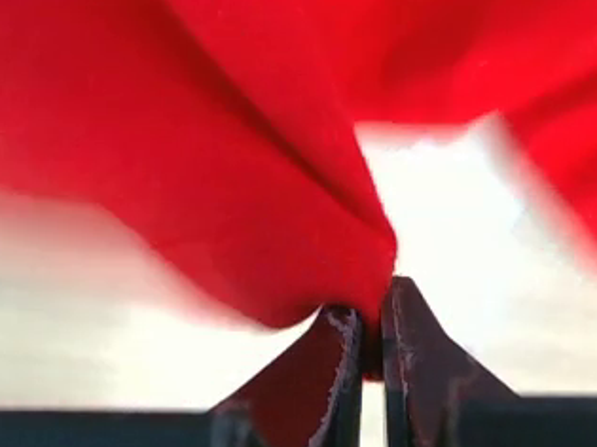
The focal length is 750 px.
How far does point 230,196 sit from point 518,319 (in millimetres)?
146

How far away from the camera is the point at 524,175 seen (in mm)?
284

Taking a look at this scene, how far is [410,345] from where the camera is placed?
3.91 inches

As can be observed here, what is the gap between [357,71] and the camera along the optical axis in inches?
10.07

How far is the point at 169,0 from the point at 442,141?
4.35 inches

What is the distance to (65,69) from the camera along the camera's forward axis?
23.6cm

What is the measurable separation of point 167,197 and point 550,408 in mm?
205

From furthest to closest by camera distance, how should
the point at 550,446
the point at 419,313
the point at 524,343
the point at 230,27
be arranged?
the point at 524,343, the point at 230,27, the point at 419,313, the point at 550,446

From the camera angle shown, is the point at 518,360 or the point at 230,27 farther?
the point at 518,360

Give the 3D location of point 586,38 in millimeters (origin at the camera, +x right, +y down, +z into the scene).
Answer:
(103, -66, 252)

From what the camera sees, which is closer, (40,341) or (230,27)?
(230,27)

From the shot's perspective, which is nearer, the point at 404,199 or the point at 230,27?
the point at 230,27

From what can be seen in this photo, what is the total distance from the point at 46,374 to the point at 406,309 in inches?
7.89

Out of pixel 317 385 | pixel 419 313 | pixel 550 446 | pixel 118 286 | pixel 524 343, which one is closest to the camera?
pixel 550 446

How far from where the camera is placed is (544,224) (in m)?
0.292

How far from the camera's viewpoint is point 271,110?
228 mm

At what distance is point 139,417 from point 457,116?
246 millimetres

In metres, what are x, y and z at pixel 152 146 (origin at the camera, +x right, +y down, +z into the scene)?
(-0.044, -0.024, 0.233)

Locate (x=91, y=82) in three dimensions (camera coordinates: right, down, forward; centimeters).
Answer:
(-6.3, -4.4, 23.6)

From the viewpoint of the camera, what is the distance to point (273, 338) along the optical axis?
29.0 centimetres

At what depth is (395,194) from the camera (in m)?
0.279

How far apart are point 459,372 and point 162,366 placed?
0.694 ft

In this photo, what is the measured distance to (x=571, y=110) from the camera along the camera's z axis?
0.271 meters
